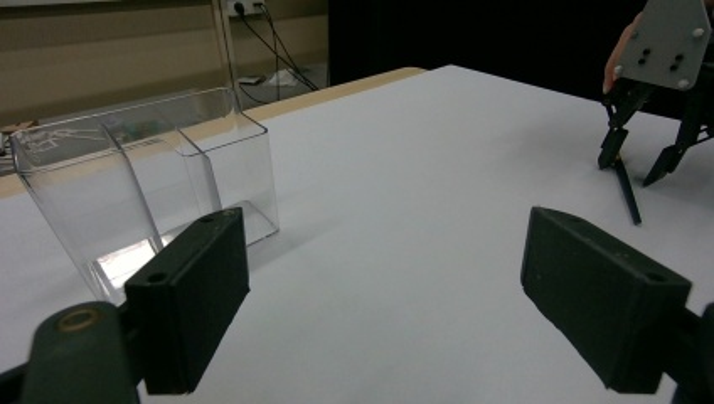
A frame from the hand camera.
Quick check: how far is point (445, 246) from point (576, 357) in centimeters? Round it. 11 centimetres
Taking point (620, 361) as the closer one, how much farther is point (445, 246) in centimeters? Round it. 21 centimetres
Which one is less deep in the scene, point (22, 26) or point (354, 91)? point (354, 91)
